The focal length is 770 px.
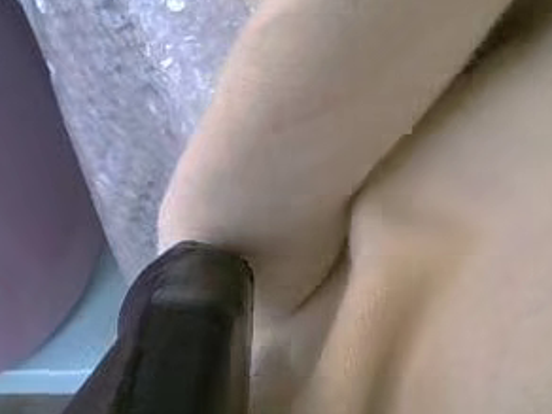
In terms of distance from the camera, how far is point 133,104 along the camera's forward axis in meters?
0.21

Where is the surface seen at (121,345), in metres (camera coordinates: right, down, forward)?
(-0.015, 0.013, 0.073)

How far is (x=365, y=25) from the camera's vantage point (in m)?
0.07

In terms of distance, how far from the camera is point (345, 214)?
0.284 ft

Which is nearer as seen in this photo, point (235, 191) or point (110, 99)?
point (235, 191)

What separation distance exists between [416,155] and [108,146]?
0.604 feet

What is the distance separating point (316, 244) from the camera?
0.09 m

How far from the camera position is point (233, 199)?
0.09m

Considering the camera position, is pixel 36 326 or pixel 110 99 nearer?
pixel 110 99

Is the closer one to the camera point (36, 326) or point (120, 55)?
point (120, 55)

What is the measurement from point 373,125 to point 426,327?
0.83 inches

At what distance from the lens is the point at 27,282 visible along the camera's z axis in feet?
1.63

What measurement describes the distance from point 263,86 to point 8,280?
44.1cm

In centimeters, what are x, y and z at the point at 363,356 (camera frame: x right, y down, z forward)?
(0.8, 1.4, 7.2)

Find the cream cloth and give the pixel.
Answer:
(500,152)

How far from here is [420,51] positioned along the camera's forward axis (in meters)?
0.07

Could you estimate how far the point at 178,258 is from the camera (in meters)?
0.09

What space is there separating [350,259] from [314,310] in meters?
0.01
